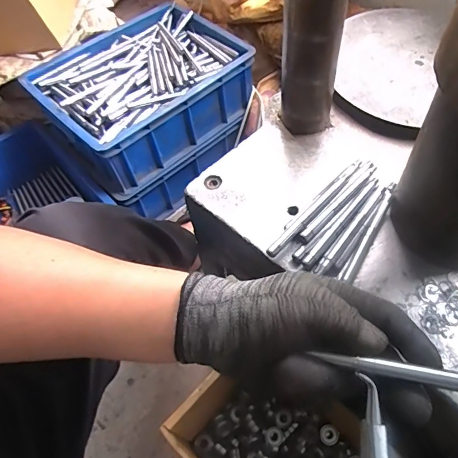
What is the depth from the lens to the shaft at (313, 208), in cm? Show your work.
Opposite edges: (266, 252), (365, 161)
Actual span parallel to the image plane ~ 14.8 cm
Apparent span = sqrt((365 - 266)**2 + (252 - 161)**2) = 134 px
Focal length ~ 410 px
Depth = focal length * actual span / apparent span = 410 * 14.8 / 134 = 45.3 cm
